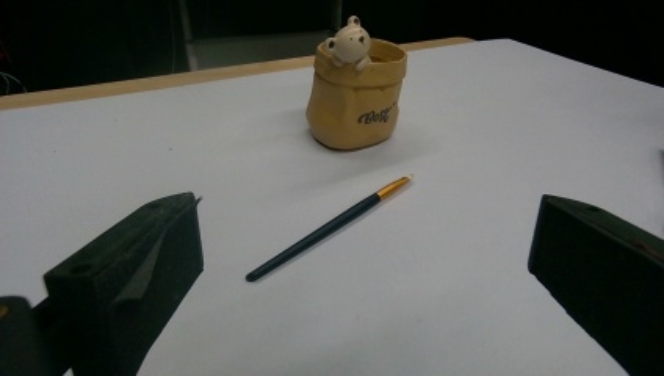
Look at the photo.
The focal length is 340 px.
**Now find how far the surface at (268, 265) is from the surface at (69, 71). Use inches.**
69.5 inches

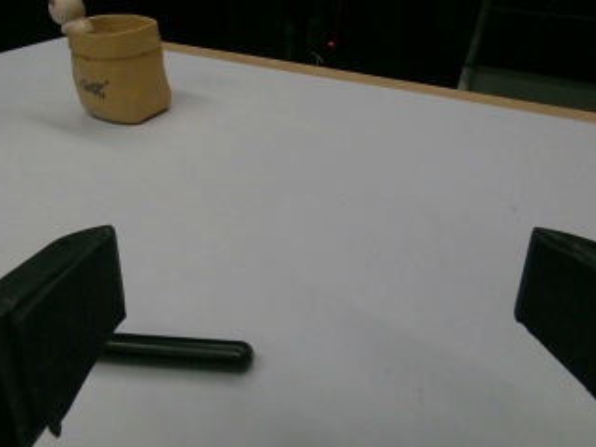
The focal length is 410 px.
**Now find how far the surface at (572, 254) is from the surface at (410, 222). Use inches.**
6.6 inches

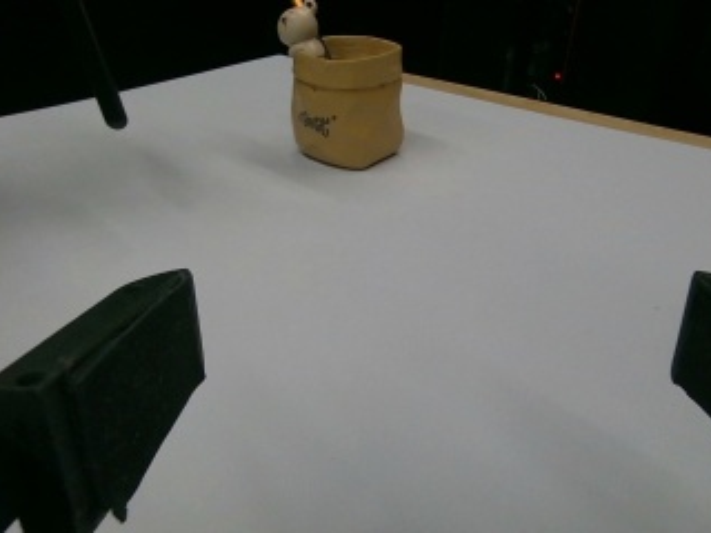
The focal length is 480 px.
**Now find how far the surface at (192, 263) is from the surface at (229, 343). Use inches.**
2.8 inches

